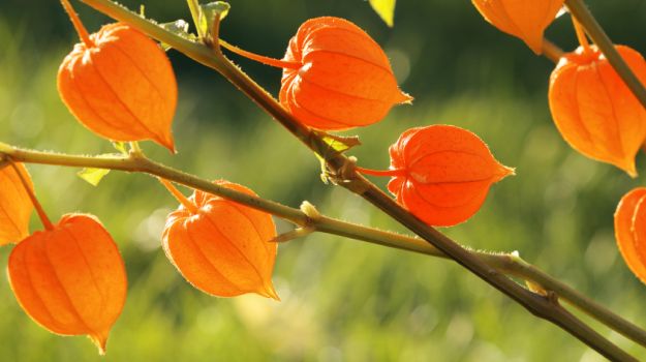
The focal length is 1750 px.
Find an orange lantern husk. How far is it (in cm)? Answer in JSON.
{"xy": [70, 278], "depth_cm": 63.8}
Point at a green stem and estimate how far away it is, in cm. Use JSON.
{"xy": [260, 57], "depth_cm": 64.9}
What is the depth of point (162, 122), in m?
0.612
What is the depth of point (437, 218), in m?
0.668
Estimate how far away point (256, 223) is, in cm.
66.7
